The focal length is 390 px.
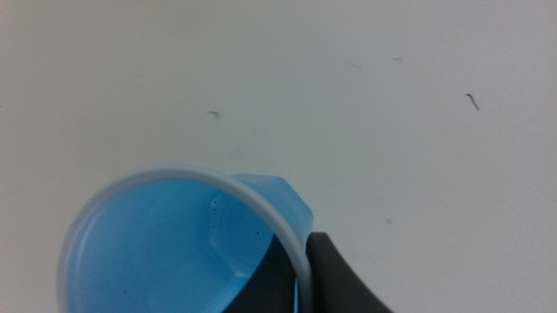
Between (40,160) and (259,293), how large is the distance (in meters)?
0.354

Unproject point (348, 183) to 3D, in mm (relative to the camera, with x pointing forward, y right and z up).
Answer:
(336, 60, -23)

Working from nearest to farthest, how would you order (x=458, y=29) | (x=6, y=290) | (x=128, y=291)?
(x=128, y=291), (x=458, y=29), (x=6, y=290)

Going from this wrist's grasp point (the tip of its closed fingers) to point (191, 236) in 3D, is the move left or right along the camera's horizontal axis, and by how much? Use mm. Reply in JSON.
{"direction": "left", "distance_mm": 45}

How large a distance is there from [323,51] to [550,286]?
26.0 centimetres

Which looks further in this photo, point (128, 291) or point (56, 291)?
point (56, 291)

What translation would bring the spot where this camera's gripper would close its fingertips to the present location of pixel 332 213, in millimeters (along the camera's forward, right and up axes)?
(218, 40, -18)

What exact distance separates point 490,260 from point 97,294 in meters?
0.290

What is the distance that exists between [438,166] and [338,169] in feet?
0.264

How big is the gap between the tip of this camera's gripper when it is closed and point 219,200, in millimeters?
79

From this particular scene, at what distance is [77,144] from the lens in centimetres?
35.5

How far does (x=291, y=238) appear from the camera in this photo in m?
0.108

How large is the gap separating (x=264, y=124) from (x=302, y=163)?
1.97 inches

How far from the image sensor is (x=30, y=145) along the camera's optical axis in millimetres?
366

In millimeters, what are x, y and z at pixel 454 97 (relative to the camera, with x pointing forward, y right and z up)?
(328, 146, 48)

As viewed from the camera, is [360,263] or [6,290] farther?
[6,290]

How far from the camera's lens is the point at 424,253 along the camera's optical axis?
0.320 metres

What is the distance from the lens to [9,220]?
1.203 feet

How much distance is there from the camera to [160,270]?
0.153 m

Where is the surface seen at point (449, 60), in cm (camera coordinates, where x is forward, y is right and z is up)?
(33.2, 14.3, 8.0)

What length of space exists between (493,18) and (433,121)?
0.098m

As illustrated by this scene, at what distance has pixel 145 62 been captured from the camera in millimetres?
346

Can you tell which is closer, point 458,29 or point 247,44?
point 458,29

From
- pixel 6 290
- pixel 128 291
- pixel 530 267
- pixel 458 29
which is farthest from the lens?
pixel 6 290

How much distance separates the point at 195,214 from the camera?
17.9cm

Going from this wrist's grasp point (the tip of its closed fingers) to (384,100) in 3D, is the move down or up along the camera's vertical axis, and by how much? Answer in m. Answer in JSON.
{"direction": "up", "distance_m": 0.079}

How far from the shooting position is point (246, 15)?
37.1cm
